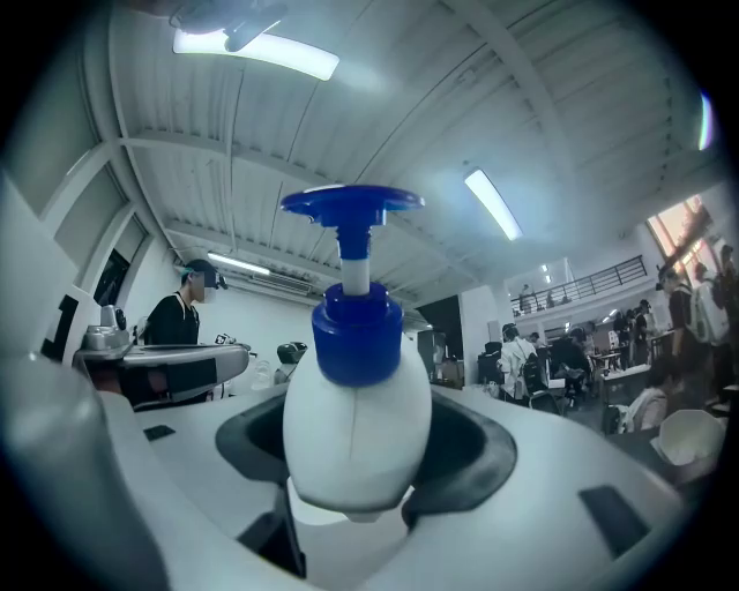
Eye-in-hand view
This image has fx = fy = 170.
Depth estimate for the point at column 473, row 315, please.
140.8 in
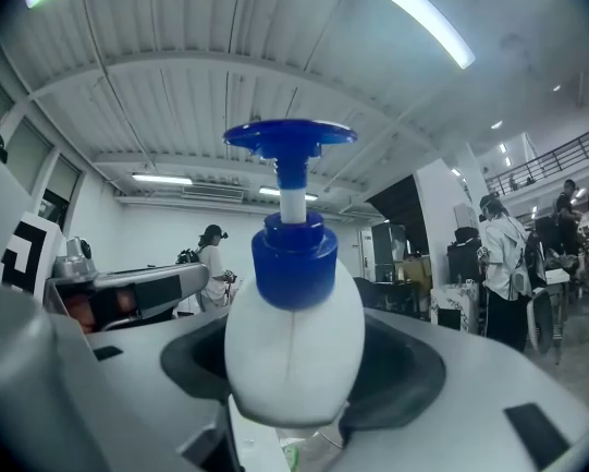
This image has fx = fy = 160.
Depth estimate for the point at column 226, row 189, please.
122.0 in
